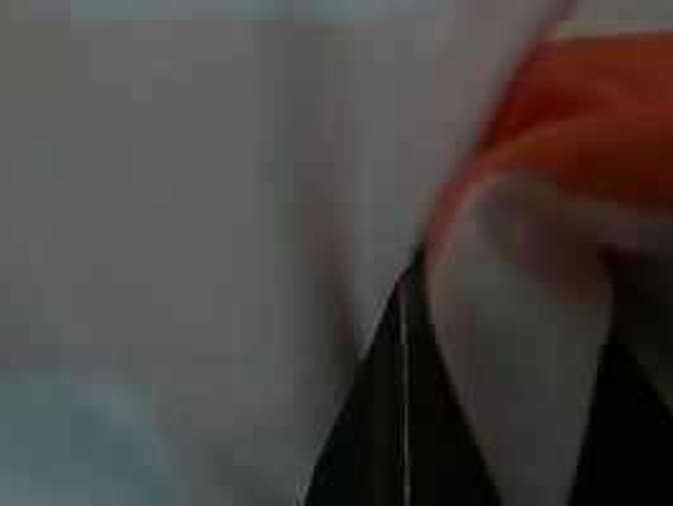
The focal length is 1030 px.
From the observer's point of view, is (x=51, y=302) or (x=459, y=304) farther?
(x=51, y=302)

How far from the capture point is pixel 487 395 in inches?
2.72

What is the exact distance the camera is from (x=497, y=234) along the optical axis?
7.0 cm

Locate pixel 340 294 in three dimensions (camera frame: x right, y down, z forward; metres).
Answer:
(0.000, 0.004, 0.092)

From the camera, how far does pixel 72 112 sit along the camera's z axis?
0.343 ft

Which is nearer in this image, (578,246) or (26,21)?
(578,246)

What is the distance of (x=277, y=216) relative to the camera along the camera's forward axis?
0.10 meters

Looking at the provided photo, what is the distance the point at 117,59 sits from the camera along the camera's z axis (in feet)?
0.34

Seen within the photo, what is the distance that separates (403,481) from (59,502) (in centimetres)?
4.5

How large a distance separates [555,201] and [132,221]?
1.78 inches

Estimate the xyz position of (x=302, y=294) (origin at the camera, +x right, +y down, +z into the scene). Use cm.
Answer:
(-0.3, 0.4, 9.3)

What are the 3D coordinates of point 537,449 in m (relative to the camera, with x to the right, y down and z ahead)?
(0.013, 0.013, 0.069)

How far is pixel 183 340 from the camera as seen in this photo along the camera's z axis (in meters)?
0.10

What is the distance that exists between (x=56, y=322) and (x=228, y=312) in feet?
0.06

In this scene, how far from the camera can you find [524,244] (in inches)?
2.72

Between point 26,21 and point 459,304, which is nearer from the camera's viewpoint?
point 459,304

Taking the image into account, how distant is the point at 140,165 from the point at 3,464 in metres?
0.03

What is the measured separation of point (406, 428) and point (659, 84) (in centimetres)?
3.3

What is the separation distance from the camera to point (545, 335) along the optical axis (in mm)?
69

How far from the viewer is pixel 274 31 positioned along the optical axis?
0.10 m

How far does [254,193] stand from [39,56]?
0.03 m
